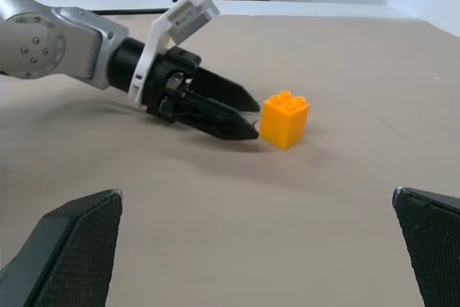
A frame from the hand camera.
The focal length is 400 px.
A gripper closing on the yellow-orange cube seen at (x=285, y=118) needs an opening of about 4.5 cm.
